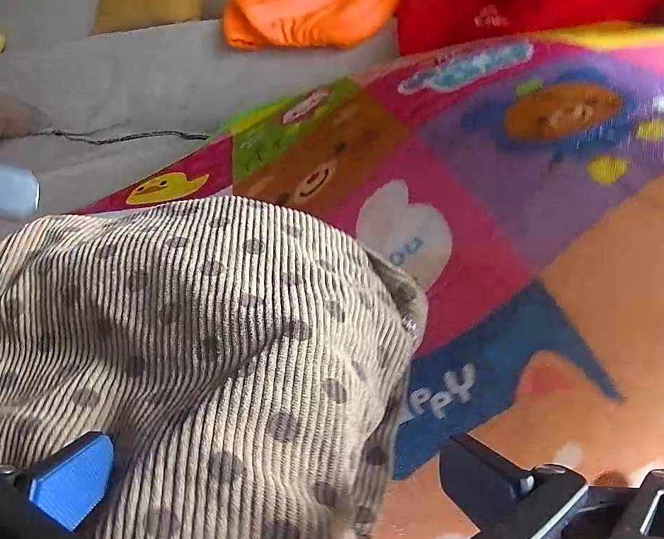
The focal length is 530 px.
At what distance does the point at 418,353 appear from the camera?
282 millimetres

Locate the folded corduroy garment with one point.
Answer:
(191, 358)

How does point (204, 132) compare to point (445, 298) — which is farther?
point (204, 132)

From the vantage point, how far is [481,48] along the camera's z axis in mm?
501

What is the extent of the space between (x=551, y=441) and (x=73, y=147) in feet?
4.112

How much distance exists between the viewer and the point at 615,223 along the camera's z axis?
24.2cm

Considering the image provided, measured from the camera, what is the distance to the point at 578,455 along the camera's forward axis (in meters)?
0.191

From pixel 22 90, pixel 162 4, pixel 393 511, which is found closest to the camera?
pixel 393 511

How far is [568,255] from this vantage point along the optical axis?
0.253 meters

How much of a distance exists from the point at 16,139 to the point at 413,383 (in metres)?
1.415

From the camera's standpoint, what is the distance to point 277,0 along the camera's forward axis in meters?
0.948

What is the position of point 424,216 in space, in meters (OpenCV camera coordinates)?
(0.062, -0.036, 0.351)

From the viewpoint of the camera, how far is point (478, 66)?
44.8 cm

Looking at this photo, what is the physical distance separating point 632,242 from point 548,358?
0.072 m

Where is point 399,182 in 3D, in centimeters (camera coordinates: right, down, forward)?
(5.1, -6.6, 39.4)

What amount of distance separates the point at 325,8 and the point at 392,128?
1.988ft

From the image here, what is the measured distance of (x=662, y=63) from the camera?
34.5 centimetres

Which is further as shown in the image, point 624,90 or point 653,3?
point 653,3
